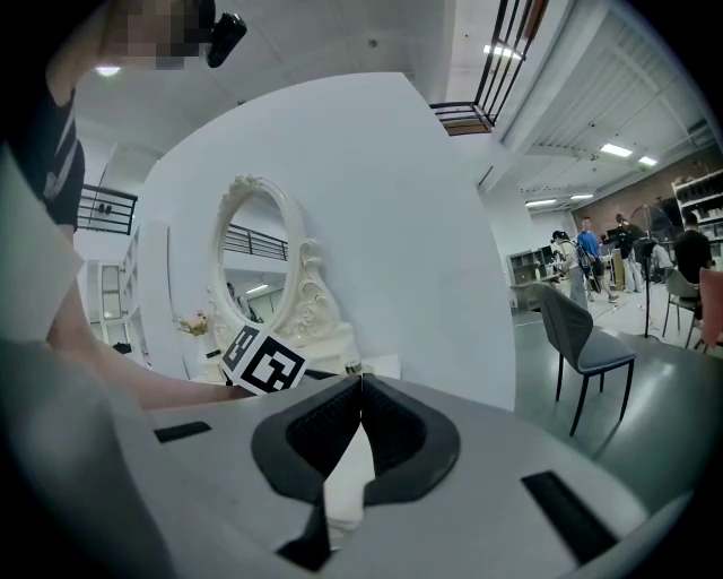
Where along the depth axis is the point at (325, 314), counting from the camera? Give it in metres. Roughly is fine. Tell me briefly. The camera is 0.52 m from the point at (325, 314).
Where along the depth axis is the point at (419, 258), counting from the camera? Give it in metres. Roughly is fine. Tell me briefly. The camera is 0.51 m from the point at (419, 258).
Where along the depth axis is the point at (496, 232), counting from the camera? Give it in metres. Roughly is fine. Tell me briefly. The camera is 2.94 m from the point at (496, 232).
Where along the depth axis is the point at (299, 328), counting from the camera? Give it in metres. Roughly is fine. Tell me briefly. The camera is 0.54 m from the point at (299, 328).
Where along the depth axis is the point at (316, 265), counting from the camera? Give it in metres. Roughly is fine. Tell me briefly. The camera is 0.54 m from the point at (316, 265).
